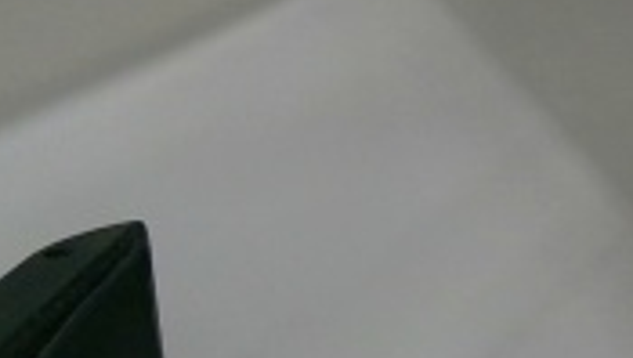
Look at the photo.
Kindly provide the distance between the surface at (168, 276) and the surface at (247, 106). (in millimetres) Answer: 53
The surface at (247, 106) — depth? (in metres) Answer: 0.223
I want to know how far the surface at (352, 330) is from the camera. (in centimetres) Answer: 18.6
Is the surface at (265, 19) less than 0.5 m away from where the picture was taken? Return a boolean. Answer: true
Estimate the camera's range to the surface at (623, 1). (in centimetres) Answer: 16.9
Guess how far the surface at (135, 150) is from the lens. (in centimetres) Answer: 21.7
